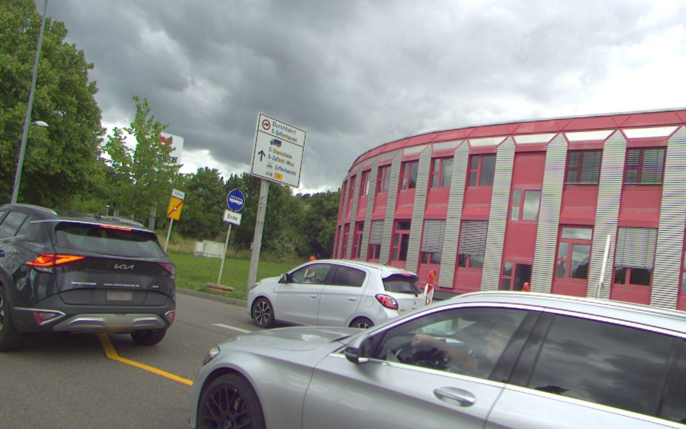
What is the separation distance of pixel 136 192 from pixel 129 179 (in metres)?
1.02

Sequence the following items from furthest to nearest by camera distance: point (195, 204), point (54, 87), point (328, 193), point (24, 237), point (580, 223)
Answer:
point (328, 193), point (195, 204), point (54, 87), point (580, 223), point (24, 237)

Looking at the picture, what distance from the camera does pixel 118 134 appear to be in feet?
66.6

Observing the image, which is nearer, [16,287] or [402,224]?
[16,287]

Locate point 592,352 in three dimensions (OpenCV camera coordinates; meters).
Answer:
(1.50, 0.79, 2.89)

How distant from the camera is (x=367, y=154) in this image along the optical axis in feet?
99.5

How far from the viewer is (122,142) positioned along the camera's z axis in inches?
791

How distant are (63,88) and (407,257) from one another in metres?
20.4

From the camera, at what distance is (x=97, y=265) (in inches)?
236

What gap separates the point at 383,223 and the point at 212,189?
1890 inches

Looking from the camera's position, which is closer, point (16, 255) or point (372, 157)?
point (16, 255)

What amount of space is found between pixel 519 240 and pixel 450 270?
330 cm

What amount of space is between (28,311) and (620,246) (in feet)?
57.7

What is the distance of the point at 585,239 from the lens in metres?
18.3

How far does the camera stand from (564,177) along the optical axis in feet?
62.7

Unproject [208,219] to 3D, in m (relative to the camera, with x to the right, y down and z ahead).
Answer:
(-16.30, 0.70, 65.69)

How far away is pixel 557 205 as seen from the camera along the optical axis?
19.1 metres

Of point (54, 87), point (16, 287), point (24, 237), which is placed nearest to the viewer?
point (16, 287)

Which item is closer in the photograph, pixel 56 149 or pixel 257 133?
pixel 257 133

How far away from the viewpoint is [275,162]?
614 inches

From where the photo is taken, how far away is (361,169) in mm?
29524

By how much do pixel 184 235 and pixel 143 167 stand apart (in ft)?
145

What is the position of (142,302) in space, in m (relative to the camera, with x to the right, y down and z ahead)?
(-2.37, 1.02, 6.34)
